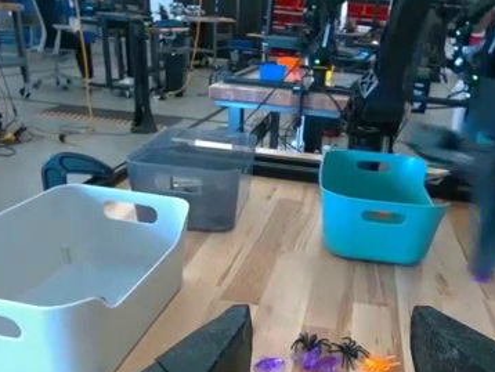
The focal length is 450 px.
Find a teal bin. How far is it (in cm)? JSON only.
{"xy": [382, 215], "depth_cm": 50.1}
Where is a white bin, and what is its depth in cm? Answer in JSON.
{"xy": [38, 293], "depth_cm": 40.5}
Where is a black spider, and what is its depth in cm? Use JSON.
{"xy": [351, 351], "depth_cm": 37.0}
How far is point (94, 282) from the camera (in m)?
0.43
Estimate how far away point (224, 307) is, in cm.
41.5
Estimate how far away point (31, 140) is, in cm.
385.9
